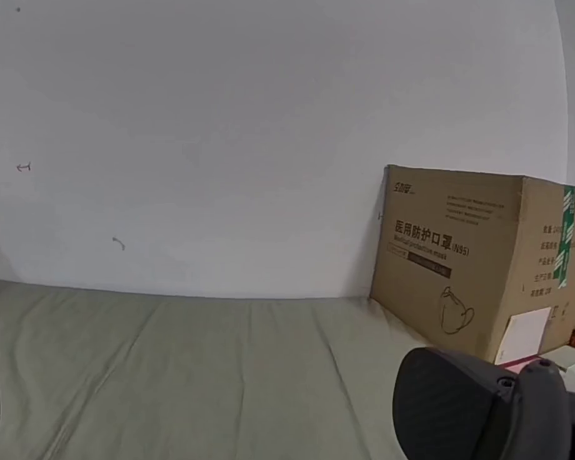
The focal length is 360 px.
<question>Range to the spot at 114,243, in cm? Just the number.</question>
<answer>103.2</answer>
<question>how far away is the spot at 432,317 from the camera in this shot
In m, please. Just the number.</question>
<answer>1.032</answer>
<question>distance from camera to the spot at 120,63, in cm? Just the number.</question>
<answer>92.7</answer>
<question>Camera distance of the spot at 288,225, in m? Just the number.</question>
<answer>1.219</answer>
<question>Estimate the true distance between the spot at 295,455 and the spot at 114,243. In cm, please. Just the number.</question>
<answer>83.4</answer>
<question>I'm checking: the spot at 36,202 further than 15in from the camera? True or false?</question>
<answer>True</answer>
